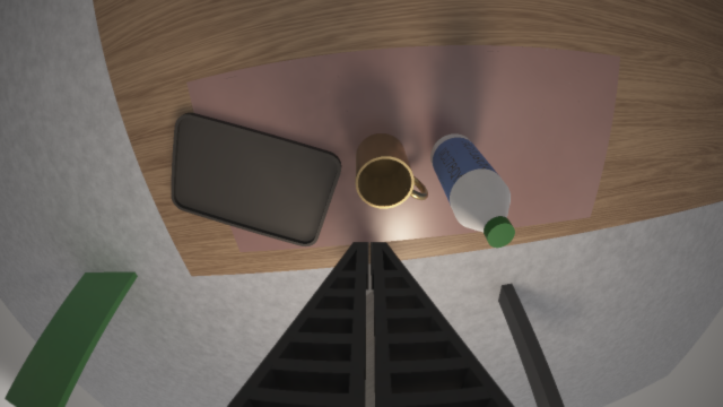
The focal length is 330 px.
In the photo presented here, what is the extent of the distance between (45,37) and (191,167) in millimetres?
1527

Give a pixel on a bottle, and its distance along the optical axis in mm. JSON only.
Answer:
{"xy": [473, 189], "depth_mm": 333}

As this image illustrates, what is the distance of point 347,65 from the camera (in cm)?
40.2

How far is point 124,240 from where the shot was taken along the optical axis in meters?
1.526

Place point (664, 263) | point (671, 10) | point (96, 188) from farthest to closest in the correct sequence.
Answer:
point (664, 263) > point (96, 188) > point (671, 10)

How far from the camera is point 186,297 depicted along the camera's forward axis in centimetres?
175.1

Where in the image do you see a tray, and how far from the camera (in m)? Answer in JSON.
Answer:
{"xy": [252, 179], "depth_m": 0.484}

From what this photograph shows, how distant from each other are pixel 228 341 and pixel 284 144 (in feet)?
6.570

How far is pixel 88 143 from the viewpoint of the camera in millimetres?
1217

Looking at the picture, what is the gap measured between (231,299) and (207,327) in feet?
1.328

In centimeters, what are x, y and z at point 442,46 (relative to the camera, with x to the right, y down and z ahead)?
(10.6, -20.5, 38.9)

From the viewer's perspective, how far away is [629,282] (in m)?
1.781

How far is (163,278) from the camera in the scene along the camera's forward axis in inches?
65.81

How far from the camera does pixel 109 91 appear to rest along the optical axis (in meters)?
1.099

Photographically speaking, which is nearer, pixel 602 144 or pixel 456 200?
pixel 456 200

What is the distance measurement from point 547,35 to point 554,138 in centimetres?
16.3

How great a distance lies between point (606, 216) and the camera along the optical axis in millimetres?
533

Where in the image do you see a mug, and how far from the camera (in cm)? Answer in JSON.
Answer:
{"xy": [385, 174], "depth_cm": 48.2}

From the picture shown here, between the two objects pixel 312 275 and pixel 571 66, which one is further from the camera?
pixel 312 275

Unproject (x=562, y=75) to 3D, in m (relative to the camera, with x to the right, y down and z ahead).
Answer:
(0.298, -0.190, 0.399)
